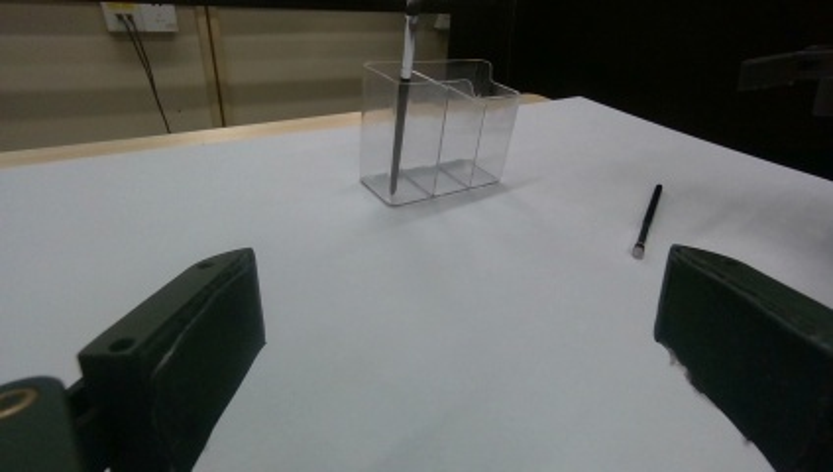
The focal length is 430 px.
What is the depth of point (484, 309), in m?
0.26
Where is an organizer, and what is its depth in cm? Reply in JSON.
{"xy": [460, 107], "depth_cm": 33.3}
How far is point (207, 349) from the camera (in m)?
0.07
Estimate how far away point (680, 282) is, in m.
0.08
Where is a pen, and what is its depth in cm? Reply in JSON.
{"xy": [637, 250], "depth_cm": 32.6}
